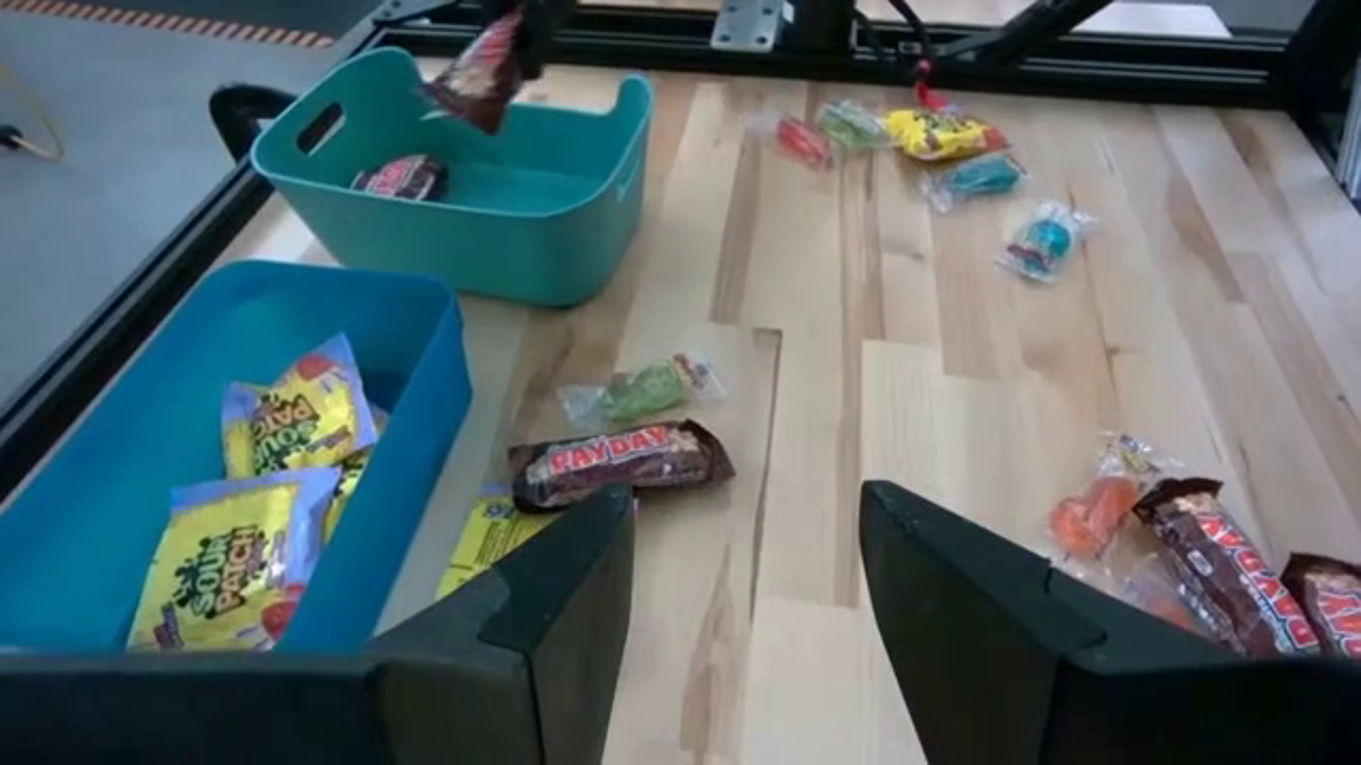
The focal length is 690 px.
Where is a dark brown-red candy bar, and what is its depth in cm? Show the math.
Pixel: (660, 455)
Edges: (513, 481), (721, 447)
Apparent size = √((721 − 513)² + (481 − 447)²) = 211 px
True size ≈ 9.5 cm
Depth = focal length × true size / apparent size = 690 × 9.5 / 211 = 31.1 cm
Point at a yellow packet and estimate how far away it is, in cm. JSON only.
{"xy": [498, 530], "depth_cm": 30.2}
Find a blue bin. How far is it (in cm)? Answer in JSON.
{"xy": [81, 523], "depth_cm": 27.2}
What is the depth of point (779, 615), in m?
0.287
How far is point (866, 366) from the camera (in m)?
0.369
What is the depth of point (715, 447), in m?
0.321
